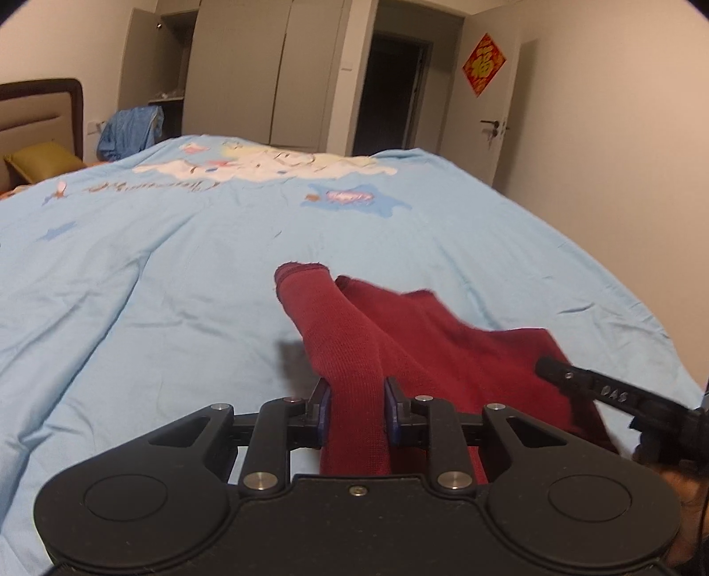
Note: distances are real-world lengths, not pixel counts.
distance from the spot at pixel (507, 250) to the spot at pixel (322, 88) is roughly 237 centimetres
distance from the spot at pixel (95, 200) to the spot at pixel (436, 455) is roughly 89 centimetres
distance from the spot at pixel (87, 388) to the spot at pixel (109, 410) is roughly 4 centimetres
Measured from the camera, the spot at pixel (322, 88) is 223 centimetres away.
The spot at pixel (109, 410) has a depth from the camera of 19 centimetres.
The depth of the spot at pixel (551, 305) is 45 centimetres.
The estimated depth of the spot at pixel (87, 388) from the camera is 20 centimetres.
